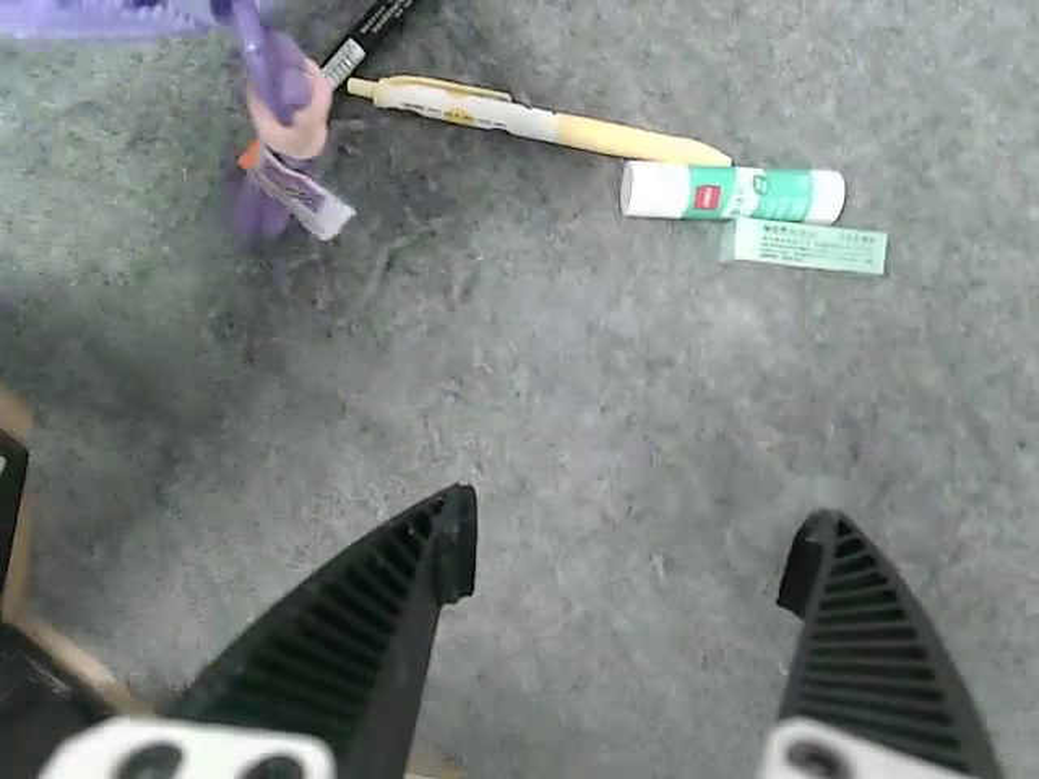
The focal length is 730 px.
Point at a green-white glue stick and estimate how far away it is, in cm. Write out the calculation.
Pixel: (658, 190)
Edges: (622, 188), (843, 199)
Apparent span = √((843 − 622)² + (199 − 188)²) = 221 px
Physical span ≈ 8.2 cm
Depth = focal length × physical span / apparent span = 730 × 8.2 / 221 = 27.1 cm
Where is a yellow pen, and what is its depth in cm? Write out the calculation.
Pixel: (460, 104)
Edges: (347, 81), (730, 159)
Apparent span = √((730 − 347)² + (159 − 81)²) = 391 px
Physical span ≈ 14.5 cm
Depth = focal length × physical span / apparent span = 730 × 14.5 / 391 = 27.1 cm
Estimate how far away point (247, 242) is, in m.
0.266
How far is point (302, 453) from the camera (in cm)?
26.8
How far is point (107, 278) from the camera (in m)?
0.261
